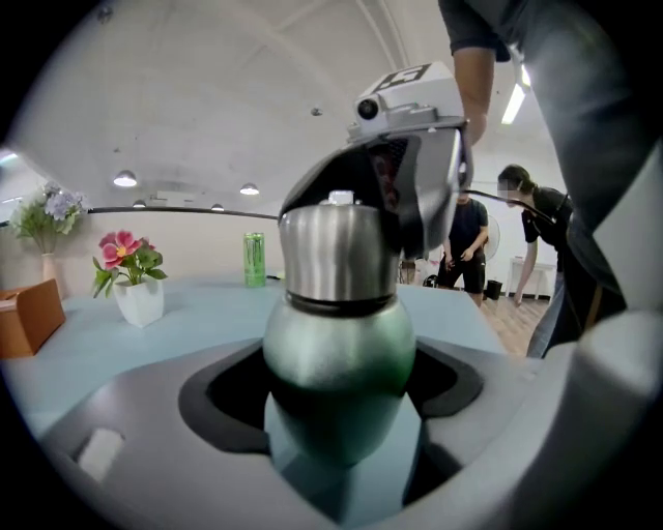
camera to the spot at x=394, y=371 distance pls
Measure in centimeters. 7 centimeters
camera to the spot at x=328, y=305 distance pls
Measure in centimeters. 7 centimeters
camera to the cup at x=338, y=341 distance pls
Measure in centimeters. 6 centimeters
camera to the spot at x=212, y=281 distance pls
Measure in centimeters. 44 centimeters
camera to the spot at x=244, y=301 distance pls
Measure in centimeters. 30 centimeters
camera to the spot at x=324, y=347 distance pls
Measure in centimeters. 6 centimeters
